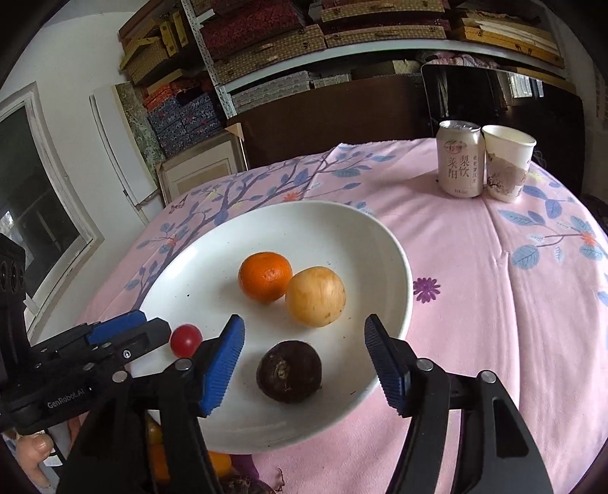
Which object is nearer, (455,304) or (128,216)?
(455,304)

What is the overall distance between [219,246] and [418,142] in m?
0.41

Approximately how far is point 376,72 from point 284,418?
1.18 m

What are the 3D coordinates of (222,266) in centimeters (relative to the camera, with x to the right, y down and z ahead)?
(-9.6, 0.9, 25.8)

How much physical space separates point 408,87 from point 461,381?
1.05 meters

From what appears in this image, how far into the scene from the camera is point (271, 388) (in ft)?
0.40

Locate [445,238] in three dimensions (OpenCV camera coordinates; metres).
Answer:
(0.137, -0.020, 0.200)

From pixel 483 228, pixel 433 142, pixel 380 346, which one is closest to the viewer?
pixel 380 346

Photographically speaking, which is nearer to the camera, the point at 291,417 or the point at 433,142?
the point at 291,417

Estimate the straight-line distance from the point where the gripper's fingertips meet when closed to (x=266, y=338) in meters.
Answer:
0.06

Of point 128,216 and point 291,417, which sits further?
point 128,216

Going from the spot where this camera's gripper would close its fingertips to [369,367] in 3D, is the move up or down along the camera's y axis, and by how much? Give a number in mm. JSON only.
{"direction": "down", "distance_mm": 23}

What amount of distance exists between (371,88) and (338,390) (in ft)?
3.41

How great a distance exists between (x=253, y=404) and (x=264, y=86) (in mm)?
1190

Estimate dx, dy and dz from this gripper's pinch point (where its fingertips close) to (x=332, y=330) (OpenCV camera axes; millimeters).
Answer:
(19, 15, 36)

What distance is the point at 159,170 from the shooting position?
1168 mm

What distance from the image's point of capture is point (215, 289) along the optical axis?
0.768 feet

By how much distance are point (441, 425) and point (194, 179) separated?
54.11 inches

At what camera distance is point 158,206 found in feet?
4.19

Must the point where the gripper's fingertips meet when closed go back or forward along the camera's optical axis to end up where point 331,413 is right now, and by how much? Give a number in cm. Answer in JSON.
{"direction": "back", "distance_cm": 3.2}

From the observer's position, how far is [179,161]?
111.5cm

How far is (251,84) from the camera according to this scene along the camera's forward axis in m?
0.88

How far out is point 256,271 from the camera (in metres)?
0.18

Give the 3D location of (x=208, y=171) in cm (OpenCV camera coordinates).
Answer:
(-51.7, -46.6, 110.4)

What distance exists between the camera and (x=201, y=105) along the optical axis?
3.296ft

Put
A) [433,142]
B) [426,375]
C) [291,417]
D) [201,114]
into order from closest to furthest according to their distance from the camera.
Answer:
[426,375] < [291,417] < [433,142] < [201,114]

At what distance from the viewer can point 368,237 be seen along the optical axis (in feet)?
0.66
